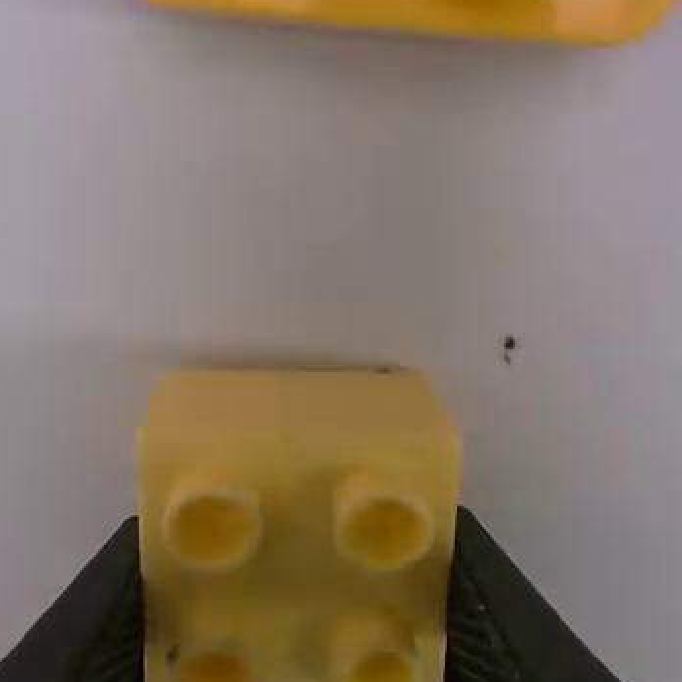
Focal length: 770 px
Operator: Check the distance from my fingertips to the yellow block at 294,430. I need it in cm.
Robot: approximately 2.8 cm
